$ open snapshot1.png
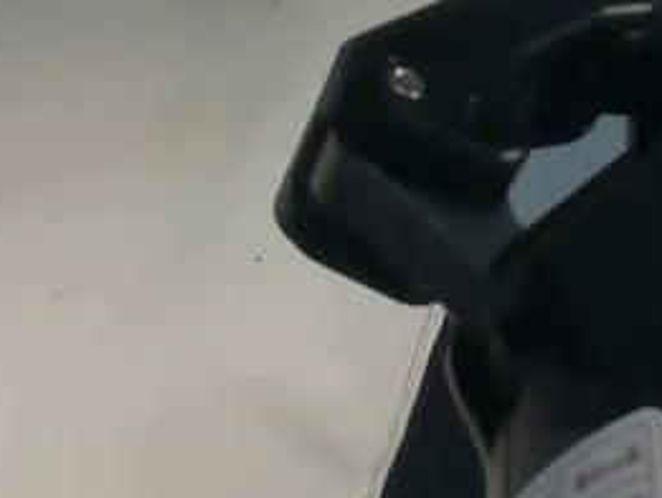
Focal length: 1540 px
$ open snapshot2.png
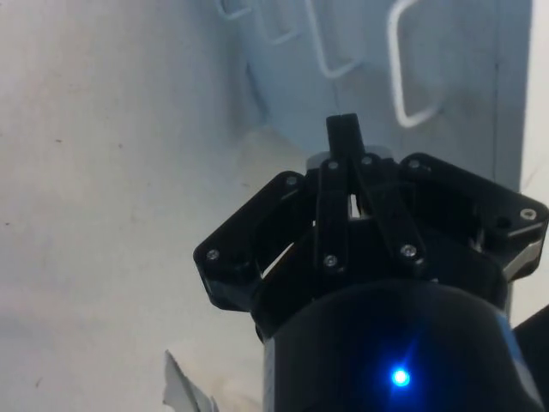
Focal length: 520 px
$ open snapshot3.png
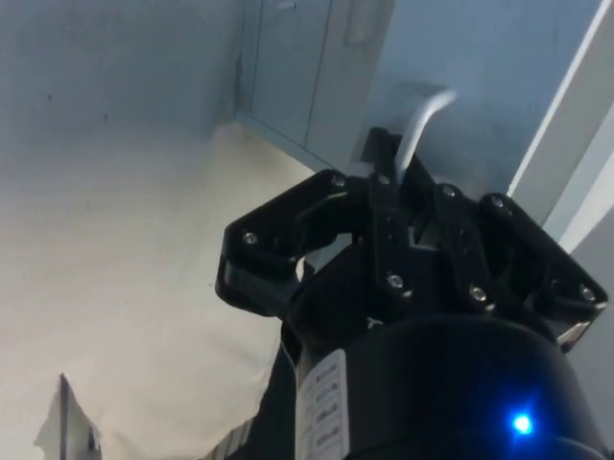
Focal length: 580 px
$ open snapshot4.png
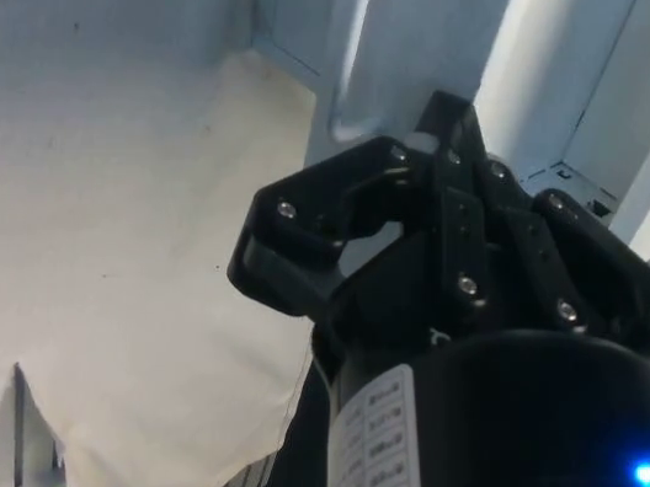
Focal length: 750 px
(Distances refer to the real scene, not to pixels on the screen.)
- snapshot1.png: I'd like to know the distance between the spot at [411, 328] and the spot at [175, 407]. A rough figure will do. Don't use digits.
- Two hundred nineteen millimetres.
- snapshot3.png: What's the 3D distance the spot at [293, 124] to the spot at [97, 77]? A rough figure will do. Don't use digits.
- One hundred eighty-five millimetres.
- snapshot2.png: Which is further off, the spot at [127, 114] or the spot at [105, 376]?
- The spot at [105, 376].
